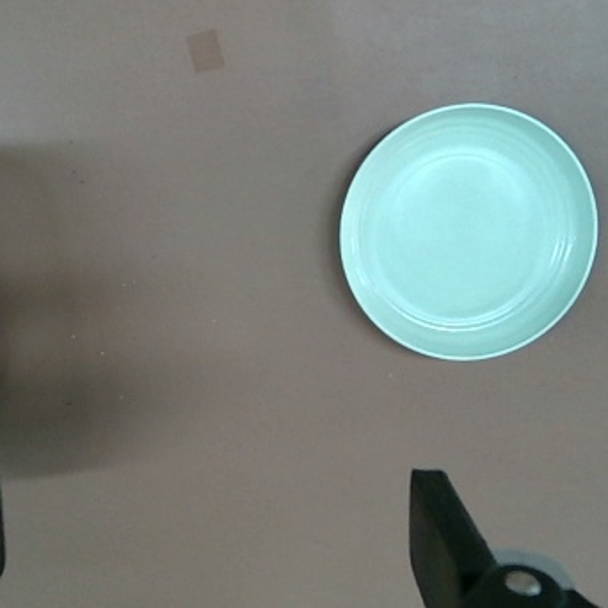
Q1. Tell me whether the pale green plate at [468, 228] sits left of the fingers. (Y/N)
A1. N

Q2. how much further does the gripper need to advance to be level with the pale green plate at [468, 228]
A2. 38.6 cm

